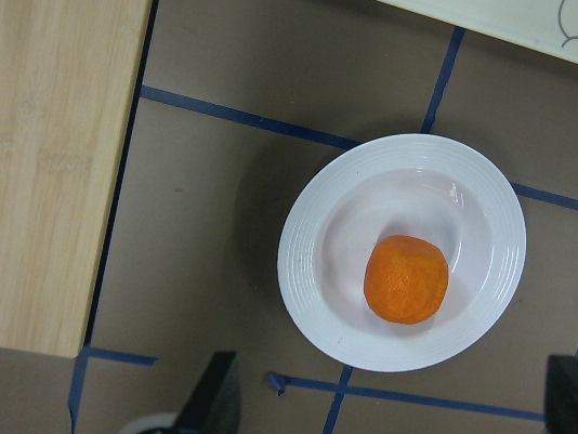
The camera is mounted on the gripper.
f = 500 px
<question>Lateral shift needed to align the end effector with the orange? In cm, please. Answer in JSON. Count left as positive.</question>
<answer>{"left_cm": -3.1}</answer>
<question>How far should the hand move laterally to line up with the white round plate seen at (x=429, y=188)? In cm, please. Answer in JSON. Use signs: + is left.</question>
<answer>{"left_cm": -5.5}</answer>
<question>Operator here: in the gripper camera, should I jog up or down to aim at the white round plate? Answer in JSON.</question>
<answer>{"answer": "up"}</answer>
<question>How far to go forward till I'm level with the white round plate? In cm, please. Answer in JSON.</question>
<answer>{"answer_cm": 28.5}</answer>
